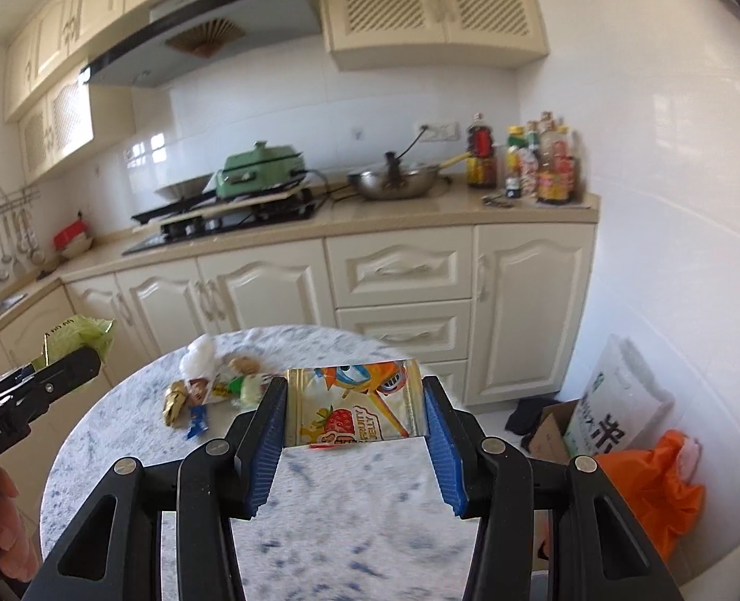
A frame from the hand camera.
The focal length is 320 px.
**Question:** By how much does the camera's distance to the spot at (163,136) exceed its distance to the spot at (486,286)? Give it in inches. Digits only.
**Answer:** 12.0

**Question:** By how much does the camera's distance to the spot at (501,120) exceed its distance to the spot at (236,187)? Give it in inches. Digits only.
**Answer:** 10.6

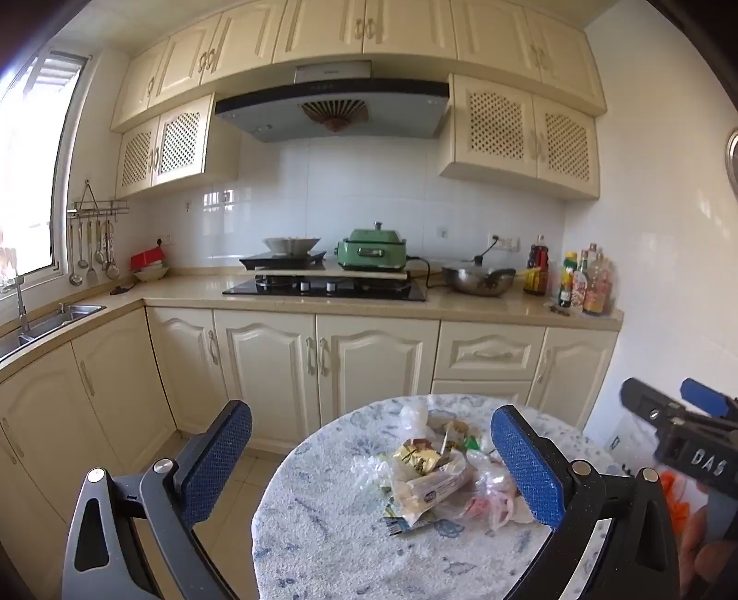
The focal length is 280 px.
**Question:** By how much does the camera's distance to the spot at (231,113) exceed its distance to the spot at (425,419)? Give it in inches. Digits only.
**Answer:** 15.3

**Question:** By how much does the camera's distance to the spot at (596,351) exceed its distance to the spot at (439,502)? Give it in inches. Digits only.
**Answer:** 23.2

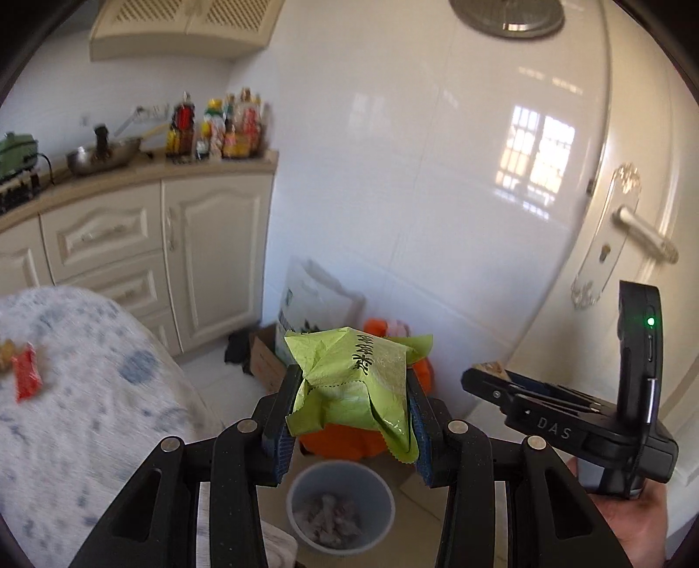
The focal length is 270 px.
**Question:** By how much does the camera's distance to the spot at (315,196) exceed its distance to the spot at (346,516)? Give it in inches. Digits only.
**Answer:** 6.9

